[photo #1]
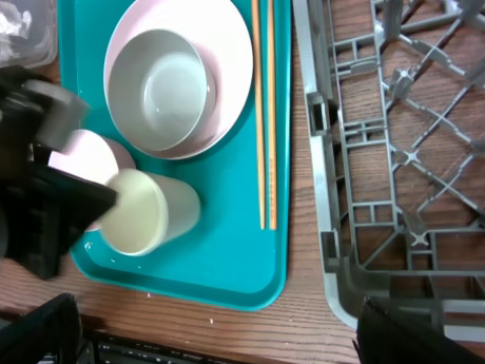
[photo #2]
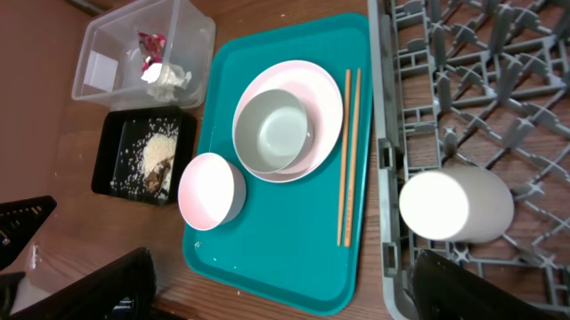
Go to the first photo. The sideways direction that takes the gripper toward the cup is left.
